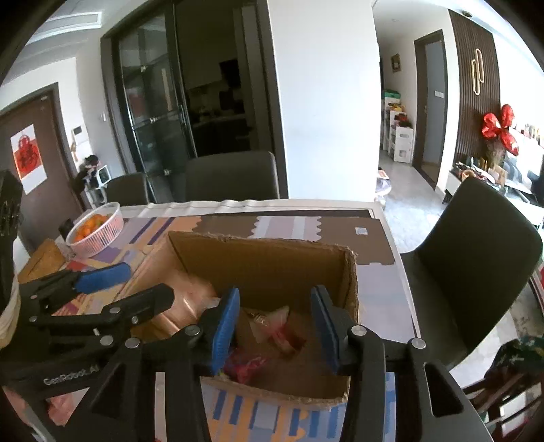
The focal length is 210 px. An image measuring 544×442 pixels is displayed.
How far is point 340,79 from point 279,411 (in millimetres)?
1348

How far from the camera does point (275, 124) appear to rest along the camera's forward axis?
1151 mm

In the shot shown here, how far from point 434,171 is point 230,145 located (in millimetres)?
3251

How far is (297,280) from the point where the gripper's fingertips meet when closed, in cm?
12.1

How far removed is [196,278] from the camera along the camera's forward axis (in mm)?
292

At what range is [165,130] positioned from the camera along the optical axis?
1423mm

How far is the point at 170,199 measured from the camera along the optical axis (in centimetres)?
186.1

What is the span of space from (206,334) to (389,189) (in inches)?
76.71

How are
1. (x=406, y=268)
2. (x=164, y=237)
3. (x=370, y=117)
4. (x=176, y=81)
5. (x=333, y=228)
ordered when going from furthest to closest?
1. (x=176, y=81)
2. (x=370, y=117)
3. (x=406, y=268)
4. (x=333, y=228)
5. (x=164, y=237)

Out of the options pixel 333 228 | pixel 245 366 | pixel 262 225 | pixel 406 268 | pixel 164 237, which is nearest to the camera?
pixel 245 366

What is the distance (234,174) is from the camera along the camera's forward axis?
28.27 inches

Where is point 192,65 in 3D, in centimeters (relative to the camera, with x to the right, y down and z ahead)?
(-140.1, -287.6, 249.2)

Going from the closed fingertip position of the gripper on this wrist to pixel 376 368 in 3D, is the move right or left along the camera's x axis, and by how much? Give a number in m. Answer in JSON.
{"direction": "right", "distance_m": 0.032}

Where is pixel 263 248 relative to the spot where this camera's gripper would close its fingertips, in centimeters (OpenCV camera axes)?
(-1.4, -2.1, 9.9)

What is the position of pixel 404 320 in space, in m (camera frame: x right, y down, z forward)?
(0.205, 0.136, 0.267)

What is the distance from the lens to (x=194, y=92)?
285.6cm

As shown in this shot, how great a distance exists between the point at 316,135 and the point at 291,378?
1.227 m

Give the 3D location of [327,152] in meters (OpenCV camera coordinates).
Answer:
(0.322, -0.502, 1.199)

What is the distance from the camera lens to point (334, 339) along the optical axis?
0.073 meters

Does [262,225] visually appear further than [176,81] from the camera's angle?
No

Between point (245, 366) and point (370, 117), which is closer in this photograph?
point (245, 366)

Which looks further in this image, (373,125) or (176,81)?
(176,81)

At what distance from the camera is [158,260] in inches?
9.43

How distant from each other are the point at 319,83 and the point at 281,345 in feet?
4.065

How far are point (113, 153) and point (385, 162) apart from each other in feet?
12.008

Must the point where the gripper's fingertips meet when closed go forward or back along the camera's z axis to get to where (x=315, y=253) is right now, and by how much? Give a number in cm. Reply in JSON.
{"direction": "forward", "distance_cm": 8.4}

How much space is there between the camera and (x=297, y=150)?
48.42 inches
